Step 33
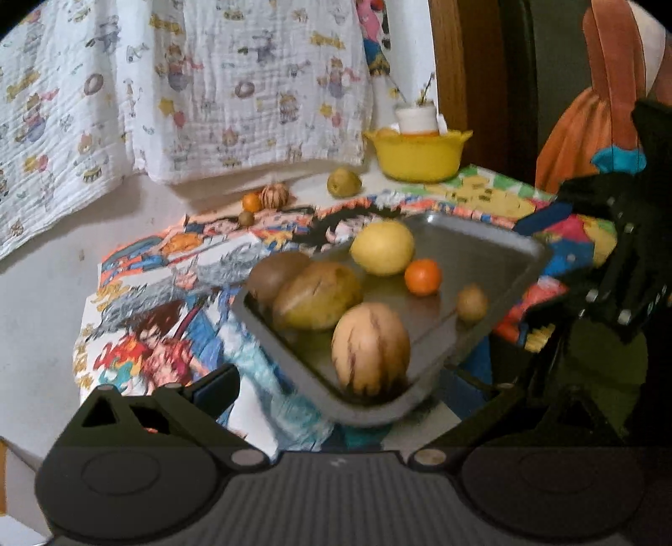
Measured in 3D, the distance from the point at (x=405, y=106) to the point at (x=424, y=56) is 23 cm.
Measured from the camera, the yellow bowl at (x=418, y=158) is 53 cm away.
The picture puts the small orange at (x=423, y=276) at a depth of 26 cm.
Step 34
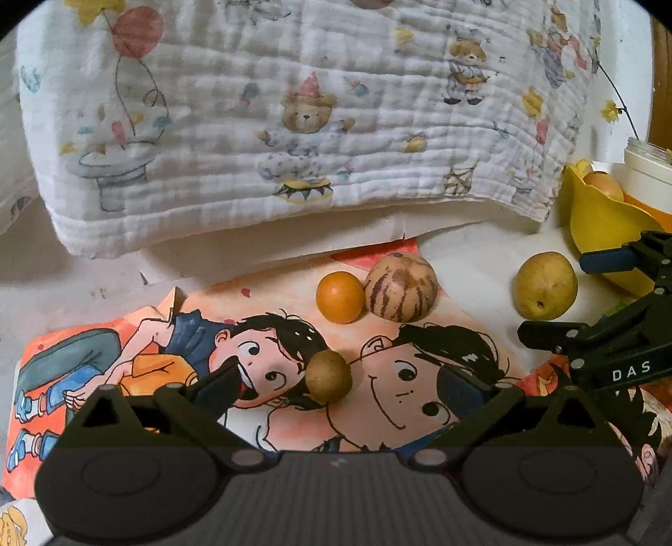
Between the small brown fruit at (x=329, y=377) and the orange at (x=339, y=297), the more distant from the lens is the orange.
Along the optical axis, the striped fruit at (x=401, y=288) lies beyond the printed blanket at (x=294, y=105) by 5 cm.
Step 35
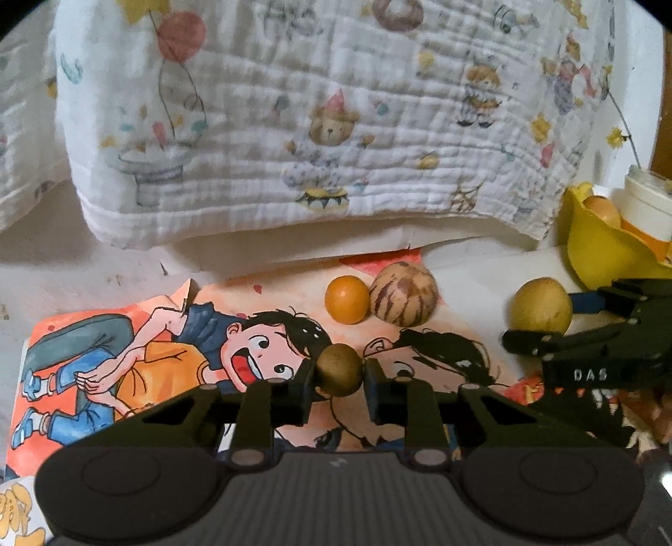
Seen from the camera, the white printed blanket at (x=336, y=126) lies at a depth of 17 cm.
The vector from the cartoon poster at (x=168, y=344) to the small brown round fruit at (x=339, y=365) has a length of 13 cm.
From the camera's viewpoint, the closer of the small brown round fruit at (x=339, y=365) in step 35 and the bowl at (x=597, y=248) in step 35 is the small brown round fruit.
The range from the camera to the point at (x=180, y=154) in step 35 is 12 cm.
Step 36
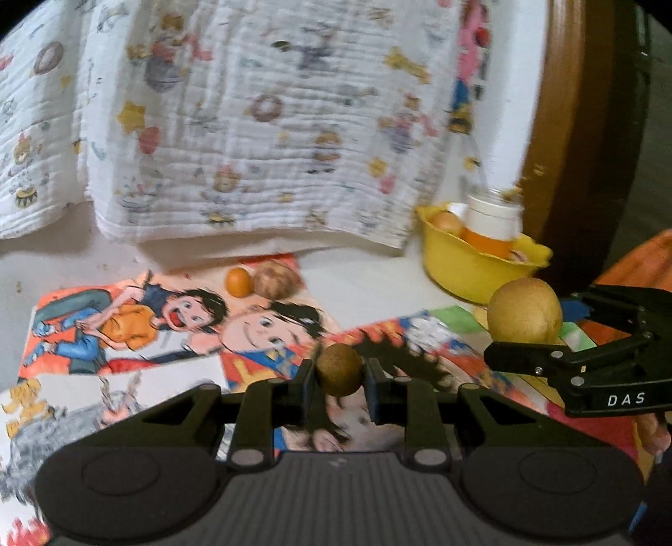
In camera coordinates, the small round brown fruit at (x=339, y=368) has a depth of 15 cm.
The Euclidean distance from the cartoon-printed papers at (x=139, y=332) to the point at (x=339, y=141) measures 32 cm.
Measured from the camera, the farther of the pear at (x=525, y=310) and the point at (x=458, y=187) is the point at (x=458, y=187).
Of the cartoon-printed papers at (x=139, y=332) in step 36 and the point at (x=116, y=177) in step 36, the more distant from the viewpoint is the cartoon-printed papers at (x=139, y=332) in step 36.
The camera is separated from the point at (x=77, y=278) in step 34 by 17 cm.
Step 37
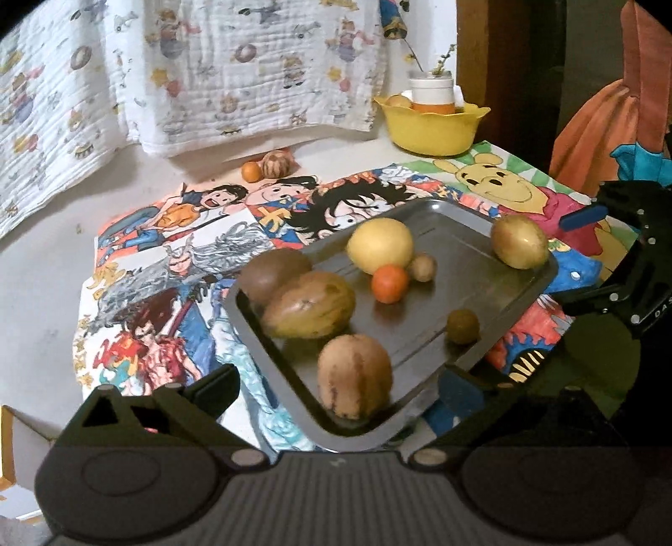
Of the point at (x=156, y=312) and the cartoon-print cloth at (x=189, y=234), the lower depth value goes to the point at (x=156, y=312).
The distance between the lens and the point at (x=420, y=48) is 52 cm.
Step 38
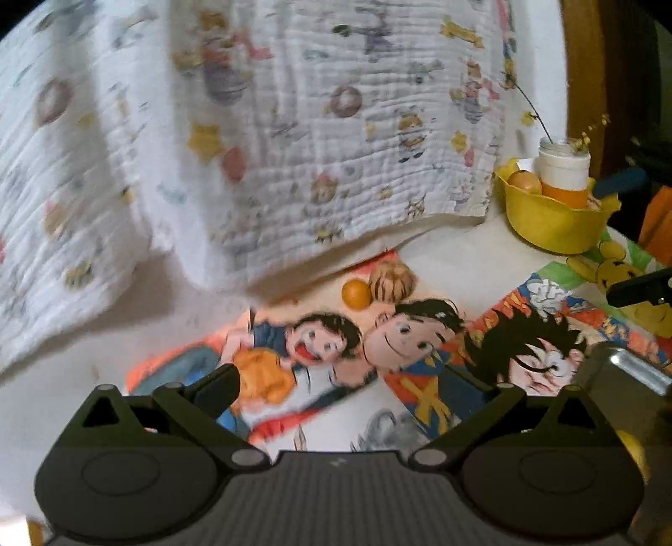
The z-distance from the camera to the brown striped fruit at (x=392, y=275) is 34 cm.
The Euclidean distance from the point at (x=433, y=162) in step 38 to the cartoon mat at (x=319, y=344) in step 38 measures 25 cm.
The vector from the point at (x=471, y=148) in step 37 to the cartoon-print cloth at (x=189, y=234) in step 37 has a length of 55 cm.
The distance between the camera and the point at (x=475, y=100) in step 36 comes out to 42 cm.
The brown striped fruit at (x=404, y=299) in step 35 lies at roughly 21 cm from the camera.
